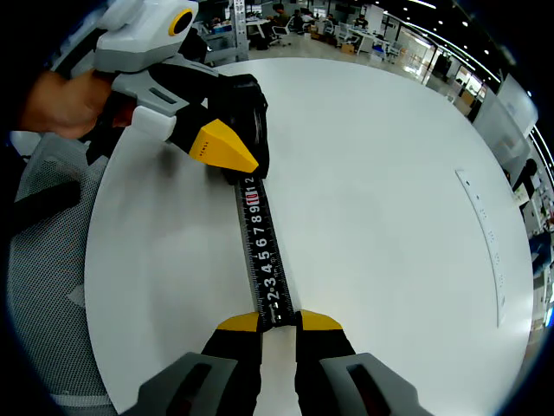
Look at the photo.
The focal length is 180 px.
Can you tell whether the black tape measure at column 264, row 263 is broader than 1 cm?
yes
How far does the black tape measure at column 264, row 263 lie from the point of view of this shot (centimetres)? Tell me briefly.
Estimated at 12.1 cm.
